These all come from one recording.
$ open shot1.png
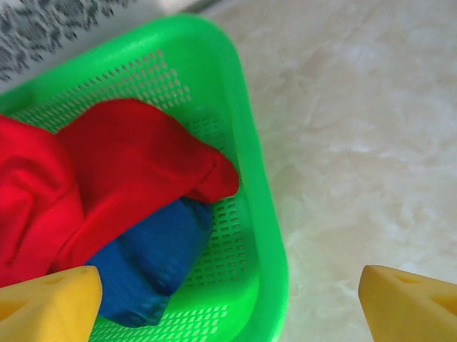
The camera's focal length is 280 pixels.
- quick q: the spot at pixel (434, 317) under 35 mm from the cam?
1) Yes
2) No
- 2
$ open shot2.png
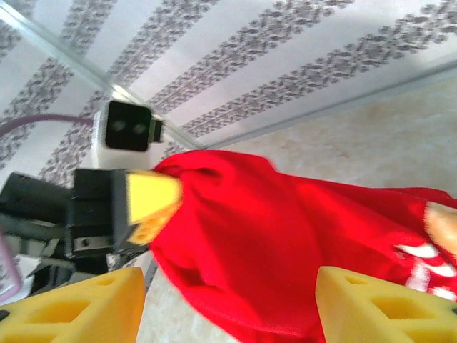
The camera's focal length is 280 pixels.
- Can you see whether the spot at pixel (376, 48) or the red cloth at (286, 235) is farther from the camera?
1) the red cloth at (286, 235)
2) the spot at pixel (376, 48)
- 2
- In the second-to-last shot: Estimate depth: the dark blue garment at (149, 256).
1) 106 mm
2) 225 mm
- 2
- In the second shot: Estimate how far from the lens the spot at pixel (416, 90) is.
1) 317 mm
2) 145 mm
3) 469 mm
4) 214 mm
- 3
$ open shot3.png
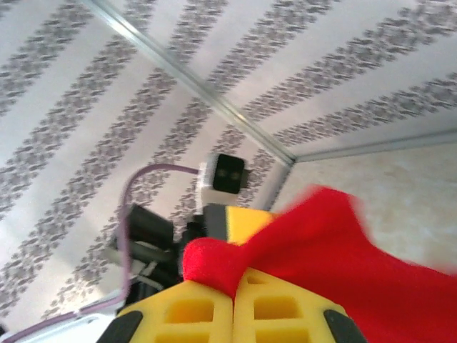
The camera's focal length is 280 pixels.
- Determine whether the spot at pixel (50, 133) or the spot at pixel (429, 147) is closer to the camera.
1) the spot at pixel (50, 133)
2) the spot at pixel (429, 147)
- 2
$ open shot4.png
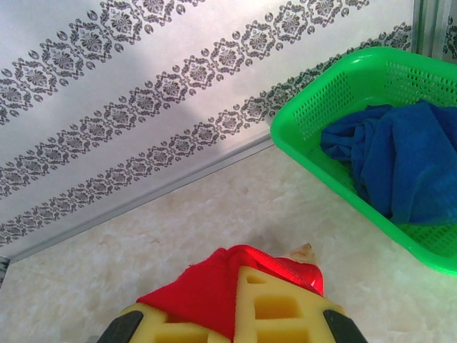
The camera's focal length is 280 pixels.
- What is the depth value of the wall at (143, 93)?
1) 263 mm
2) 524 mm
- 2
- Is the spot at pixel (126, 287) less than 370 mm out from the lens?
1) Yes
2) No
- 2
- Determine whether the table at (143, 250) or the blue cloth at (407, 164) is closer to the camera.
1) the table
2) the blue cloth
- 2
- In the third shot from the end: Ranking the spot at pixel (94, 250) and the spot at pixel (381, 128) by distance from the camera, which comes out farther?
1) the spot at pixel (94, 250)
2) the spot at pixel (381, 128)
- 2
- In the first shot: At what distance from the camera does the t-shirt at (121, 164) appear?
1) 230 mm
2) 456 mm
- 1
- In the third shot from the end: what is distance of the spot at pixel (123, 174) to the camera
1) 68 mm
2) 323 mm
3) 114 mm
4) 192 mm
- 4
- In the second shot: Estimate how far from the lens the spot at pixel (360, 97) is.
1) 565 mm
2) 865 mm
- 1
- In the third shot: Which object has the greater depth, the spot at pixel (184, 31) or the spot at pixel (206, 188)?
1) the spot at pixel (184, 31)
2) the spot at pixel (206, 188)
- 1
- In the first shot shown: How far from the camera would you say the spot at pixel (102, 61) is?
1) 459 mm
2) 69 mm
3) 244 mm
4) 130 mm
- 3
